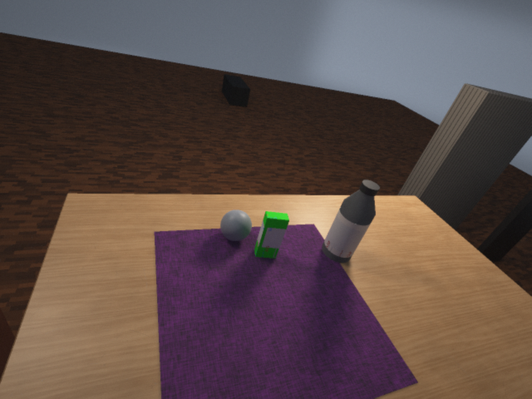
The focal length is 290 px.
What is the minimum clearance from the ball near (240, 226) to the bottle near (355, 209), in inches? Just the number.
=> 6
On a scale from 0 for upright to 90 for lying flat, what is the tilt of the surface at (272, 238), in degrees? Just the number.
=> 0
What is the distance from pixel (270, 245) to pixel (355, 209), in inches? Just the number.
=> 6
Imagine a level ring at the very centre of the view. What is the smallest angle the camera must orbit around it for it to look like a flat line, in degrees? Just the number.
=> 34
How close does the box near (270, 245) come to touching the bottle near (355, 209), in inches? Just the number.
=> 4
